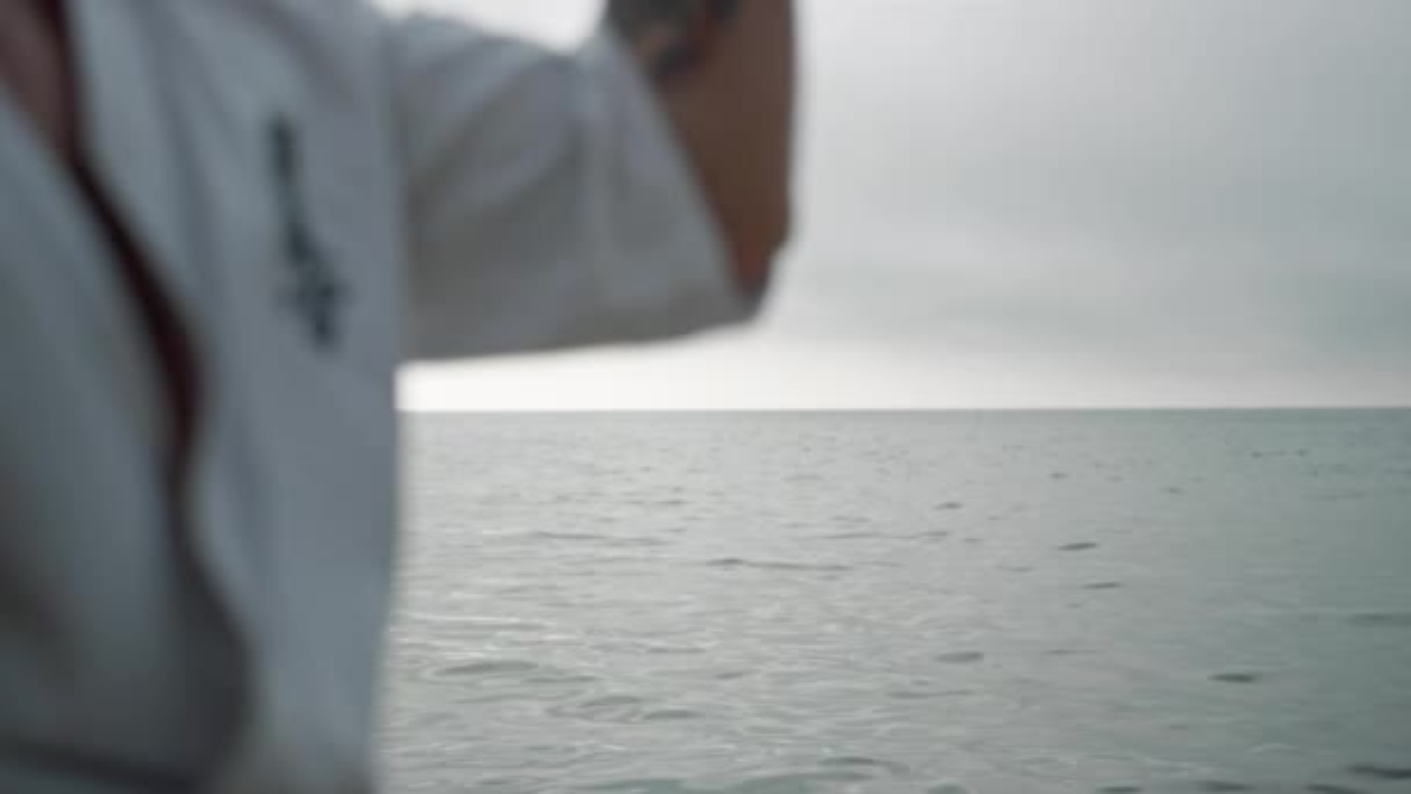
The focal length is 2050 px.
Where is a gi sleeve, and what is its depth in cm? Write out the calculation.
Pixel: (546, 198)
Edge pixels: (398, 22), (676, 333)
Size in the image = sqrt((676 - 398)^2 + (333 - 22)^2) = 417 px
Physical size: about 28.0 cm
Depth = focal length * physical size / size in the image = 2050 * 28.0 / 417 = 137.6 cm
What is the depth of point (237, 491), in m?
1.34
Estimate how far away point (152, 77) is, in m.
1.34
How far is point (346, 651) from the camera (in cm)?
134.2
